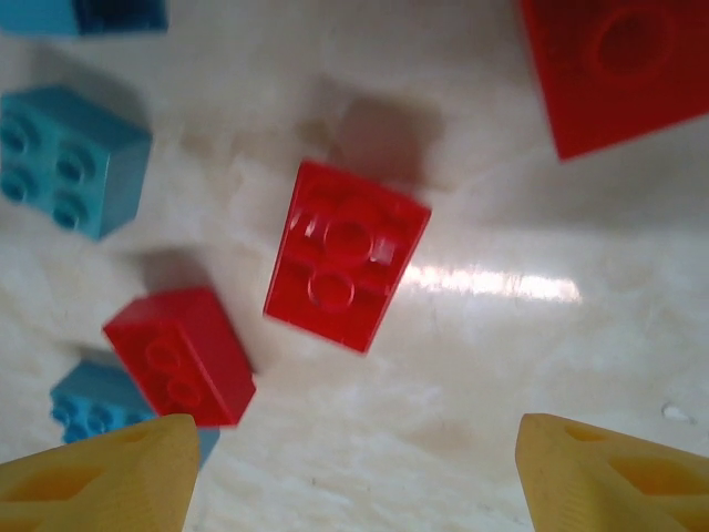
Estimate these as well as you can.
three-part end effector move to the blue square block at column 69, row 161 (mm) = left: 77, up: 48 and forward: 49
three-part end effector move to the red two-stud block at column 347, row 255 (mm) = left: 2, up: 28 and forward: 32
